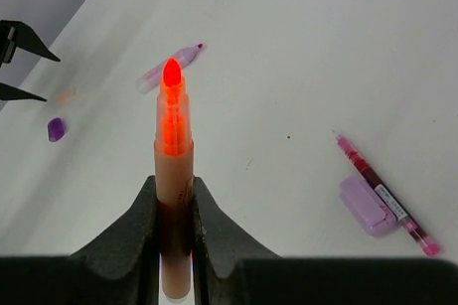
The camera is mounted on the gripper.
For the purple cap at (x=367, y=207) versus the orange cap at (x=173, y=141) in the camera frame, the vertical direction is down.
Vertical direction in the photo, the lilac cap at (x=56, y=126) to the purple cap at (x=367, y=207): down.
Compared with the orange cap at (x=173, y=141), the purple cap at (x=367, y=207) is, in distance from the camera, farther.
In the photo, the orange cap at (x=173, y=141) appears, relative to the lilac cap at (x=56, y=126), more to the right.
